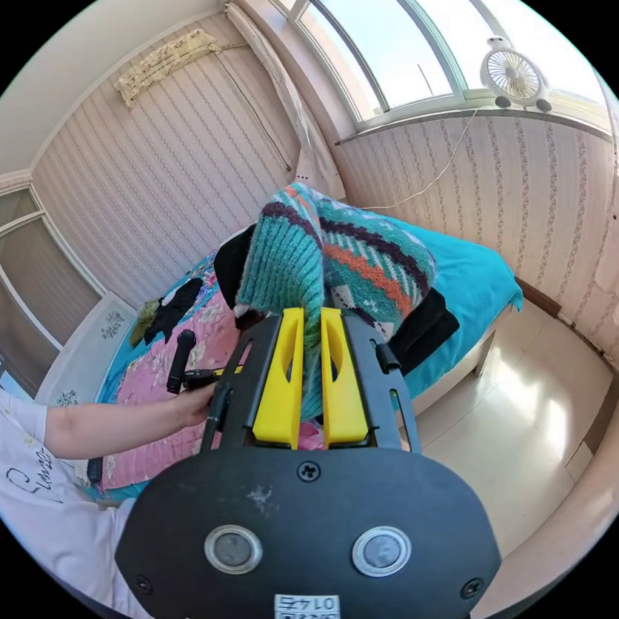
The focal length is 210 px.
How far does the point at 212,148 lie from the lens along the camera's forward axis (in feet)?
4.923

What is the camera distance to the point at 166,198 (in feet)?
5.222

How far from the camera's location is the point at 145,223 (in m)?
1.614

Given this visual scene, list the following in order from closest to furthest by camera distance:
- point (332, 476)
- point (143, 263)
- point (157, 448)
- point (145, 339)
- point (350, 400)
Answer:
1. point (332, 476)
2. point (350, 400)
3. point (157, 448)
4. point (145, 339)
5. point (143, 263)

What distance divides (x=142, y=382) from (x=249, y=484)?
125.4 centimetres

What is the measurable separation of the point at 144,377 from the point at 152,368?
3.18 inches

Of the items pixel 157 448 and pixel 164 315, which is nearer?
pixel 157 448

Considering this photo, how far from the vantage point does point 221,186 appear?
5.656ft

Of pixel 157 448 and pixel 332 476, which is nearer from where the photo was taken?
pixel 332 476

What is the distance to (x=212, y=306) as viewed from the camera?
0.988m

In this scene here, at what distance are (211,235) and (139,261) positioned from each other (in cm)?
85.8

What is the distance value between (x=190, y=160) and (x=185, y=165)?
7.1 cm

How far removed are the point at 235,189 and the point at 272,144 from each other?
1.891 feet

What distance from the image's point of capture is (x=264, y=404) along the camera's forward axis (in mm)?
68

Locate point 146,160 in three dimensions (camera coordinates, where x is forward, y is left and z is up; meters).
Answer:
(1.328, 1.578, 1.443)

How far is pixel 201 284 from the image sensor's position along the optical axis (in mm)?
1397

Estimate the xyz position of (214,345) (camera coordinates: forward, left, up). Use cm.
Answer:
(75.5, 37.1, -14.0)

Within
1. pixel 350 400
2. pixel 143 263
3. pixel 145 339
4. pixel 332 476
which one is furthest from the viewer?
pixel 143 263

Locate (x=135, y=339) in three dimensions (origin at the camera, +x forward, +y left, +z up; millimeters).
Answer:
(1351, 1437, -247)

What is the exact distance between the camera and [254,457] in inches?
1.84

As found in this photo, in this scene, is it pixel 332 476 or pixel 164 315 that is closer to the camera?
pixel 332 476

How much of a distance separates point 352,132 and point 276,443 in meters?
2.107

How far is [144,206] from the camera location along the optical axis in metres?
1.532
